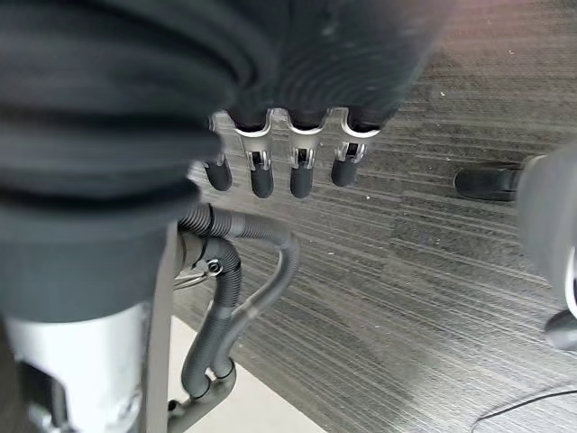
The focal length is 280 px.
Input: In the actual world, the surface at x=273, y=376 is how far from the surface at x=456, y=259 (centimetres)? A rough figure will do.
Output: 67
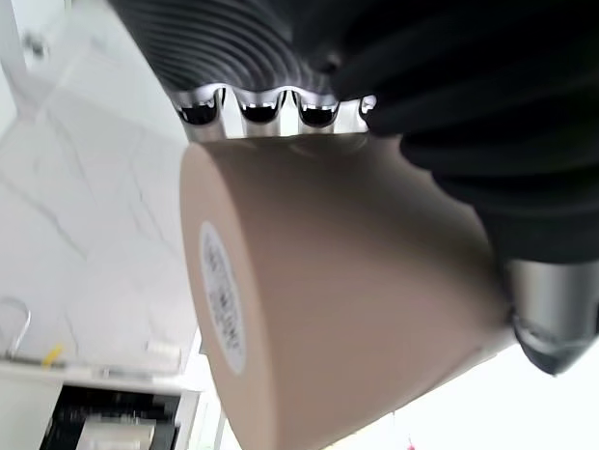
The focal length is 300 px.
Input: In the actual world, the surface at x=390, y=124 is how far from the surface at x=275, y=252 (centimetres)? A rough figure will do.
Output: 4
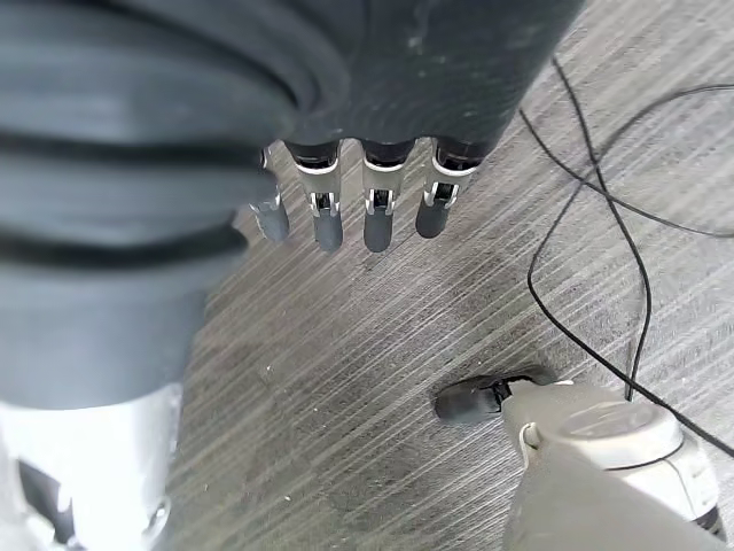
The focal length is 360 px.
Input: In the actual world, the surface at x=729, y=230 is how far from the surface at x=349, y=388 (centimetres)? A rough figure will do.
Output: 60
